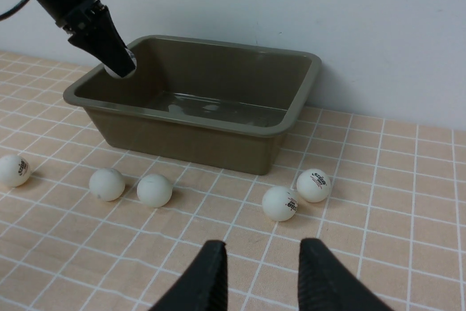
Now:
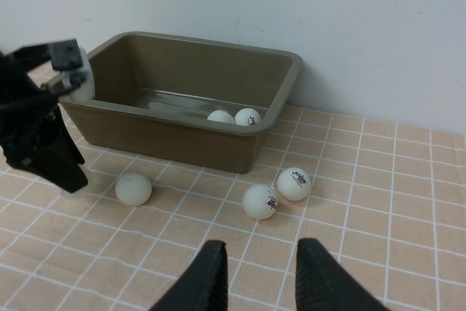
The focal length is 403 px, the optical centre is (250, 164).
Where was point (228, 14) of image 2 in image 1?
[247, 17]
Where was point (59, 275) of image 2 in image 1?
[83, 276]
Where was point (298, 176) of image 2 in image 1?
[318, 177]
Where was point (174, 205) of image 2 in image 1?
[194, 207]
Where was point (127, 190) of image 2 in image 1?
[148, 191]
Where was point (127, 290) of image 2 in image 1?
[149, 291]
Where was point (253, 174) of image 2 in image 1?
[272, 175]
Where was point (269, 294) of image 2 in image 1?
[290, 296]
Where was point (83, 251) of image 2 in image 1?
[106, 252]
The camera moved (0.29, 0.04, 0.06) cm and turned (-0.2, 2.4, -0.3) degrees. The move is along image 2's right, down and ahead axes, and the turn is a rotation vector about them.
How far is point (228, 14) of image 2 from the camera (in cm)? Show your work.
Same point in image 1: (247, 17)
Lens distortion: small
Corrected for the turn = (247, 17) rotated by (0.2, -2.4, 0.3) degrees = (231, 15)
Shift in x = 231 − 228 = 3 px, too small to triangulate
Depth ≈ 62.0 cm
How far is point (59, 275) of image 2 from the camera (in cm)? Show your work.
Same point in image 1: (83, 276)
Lens distortion: small
Corrected for the turn = (83, 276) rotated by (0.2, -2.4, 0.3) degrees = (62, 276)
Shift in x = 62 − 59 = 3 px, too small to triangulate
Depth ≈ 40.6 cm
